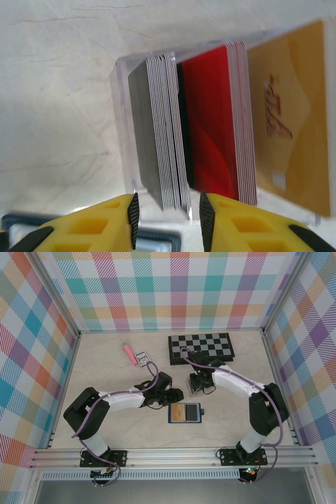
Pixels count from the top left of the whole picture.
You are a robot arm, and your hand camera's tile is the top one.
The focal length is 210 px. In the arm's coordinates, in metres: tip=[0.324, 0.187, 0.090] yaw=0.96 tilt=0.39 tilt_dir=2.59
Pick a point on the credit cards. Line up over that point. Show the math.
Credit cards: at (210, 142)
Going straight down, the gripper lands at: (169, 187)
Error right in the image ≈ 0.024 m
Error up in the image ≈ 0.024 m
Image right, in the arm's axes = (cos(yaw), sin(yaw)) = (cos(0.96), sin(0.96)) = (0.574, 0.819)
Image up, in the arm's axes = (-sin(yaw), cos(yaw)) = (-0.819, 0.574)
Move = error right × image right + error up × image up = 0.024 × (0.574, 0.819) + 0.024 × (-0.819, 0.574) = (-0.006, 0.033) m
Target = tip + move = (0.324, 0.187) + (-0.006, 0.033) = (0.318, 0.220) m
Length of the move = √((-0.006)² + 0.033²) = 0.034 m
Lined up before moving (within 0.02 m)? 0.034 ≥ 0.02, so no
